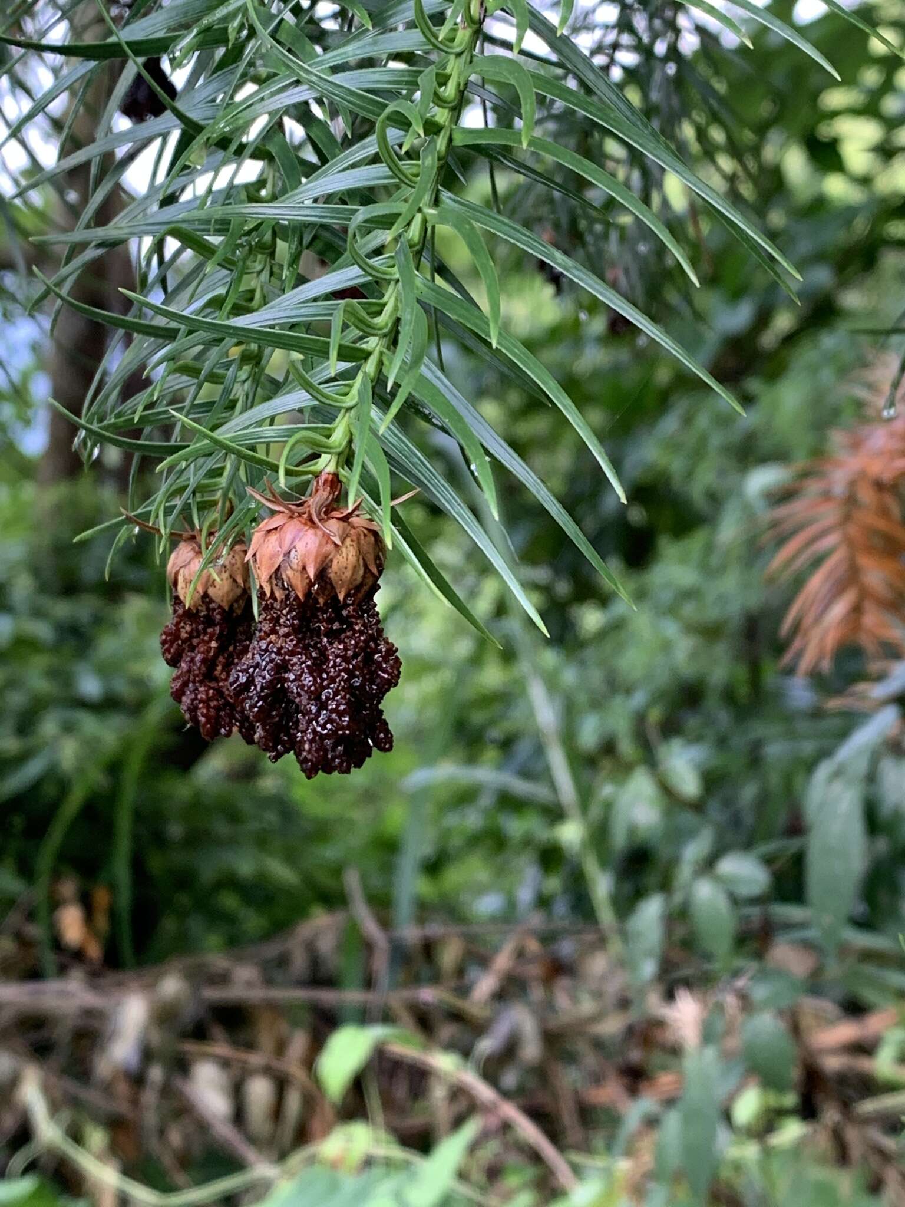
- How wide is the dry brown branch at pixel (490, 1105) from the gripper's point of view?
- 9 mm
- Is the dark brown crinkled cone at pixel (207, 635) more than 30 mm wide, edge to edge?
- no
- Tell me the actual length of the dried orange cone at pixel (316, 635).
- 50 mm
- what length is the dark brown crinkled cone at pixel (207, 635)
- 38 mm
- i need the depth for the dry brown branch at pixel (490, 1105)
- 912 mm
